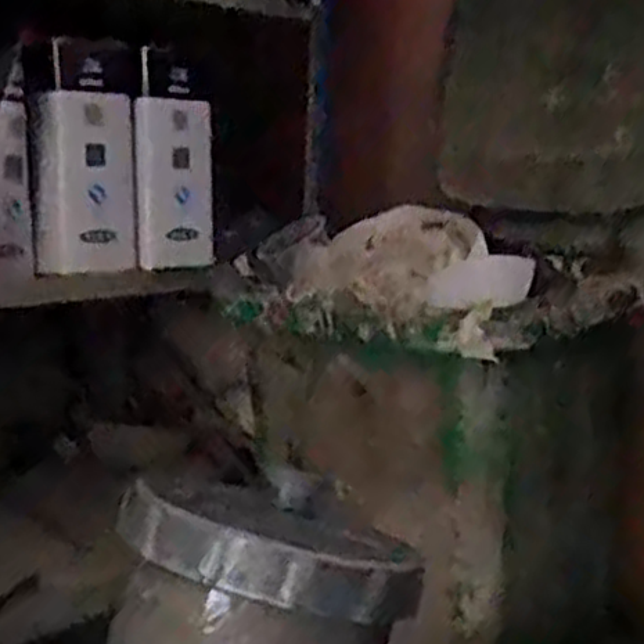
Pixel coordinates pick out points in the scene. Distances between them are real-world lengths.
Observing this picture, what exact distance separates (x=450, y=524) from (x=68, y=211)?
51.6 centimetres

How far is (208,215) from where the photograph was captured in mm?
1159

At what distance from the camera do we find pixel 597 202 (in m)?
1.16

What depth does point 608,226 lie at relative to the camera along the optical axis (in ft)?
3.83

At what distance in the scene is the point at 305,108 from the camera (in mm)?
1276

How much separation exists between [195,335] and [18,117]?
54.6 centimetres

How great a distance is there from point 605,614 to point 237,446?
57.2 centimetres

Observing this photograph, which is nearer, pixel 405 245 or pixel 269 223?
pixel 405 245

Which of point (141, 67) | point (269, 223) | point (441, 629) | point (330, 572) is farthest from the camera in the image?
point (269, 223)

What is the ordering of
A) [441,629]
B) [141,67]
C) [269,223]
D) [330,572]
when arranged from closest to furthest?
[330,572], [441,629], [141,67], [269,223]

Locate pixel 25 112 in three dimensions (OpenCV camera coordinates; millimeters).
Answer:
(-309, -218, 1025)

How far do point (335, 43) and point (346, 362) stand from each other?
24.22 inches

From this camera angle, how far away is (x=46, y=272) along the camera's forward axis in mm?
1052

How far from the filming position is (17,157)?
1023 mm

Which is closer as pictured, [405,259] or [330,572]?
[330,572]

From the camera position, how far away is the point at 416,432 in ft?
3.20

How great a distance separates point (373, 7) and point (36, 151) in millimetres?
524

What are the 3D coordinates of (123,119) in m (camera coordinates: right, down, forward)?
(-0.219, -0.223, 1.082)

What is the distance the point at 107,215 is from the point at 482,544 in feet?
1.74

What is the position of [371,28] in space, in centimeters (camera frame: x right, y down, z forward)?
(6.9, -40.5, 134.0)

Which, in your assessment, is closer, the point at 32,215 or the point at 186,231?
the point at 32,215

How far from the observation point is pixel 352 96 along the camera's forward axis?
4.773 ft

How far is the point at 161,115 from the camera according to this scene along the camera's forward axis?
1105 mm
